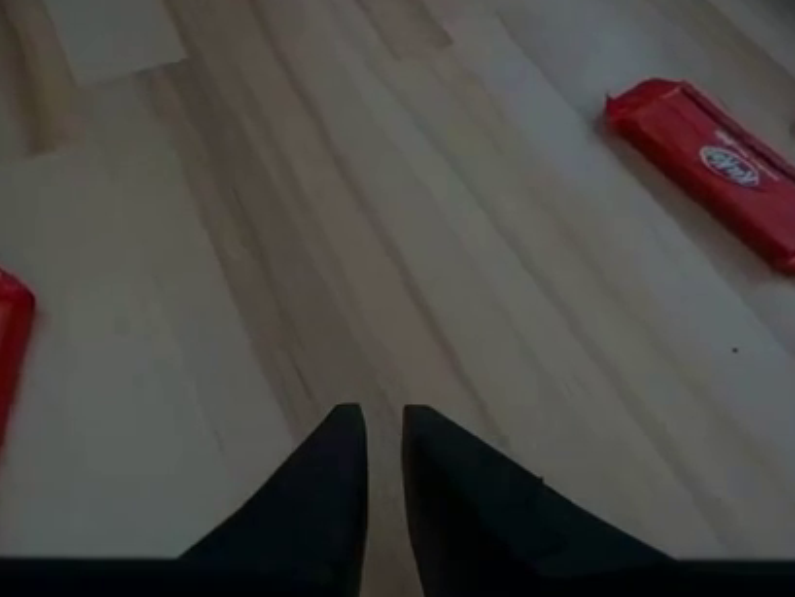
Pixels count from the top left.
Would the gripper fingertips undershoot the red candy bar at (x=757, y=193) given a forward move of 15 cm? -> nope
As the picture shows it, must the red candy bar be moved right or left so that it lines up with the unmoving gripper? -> left
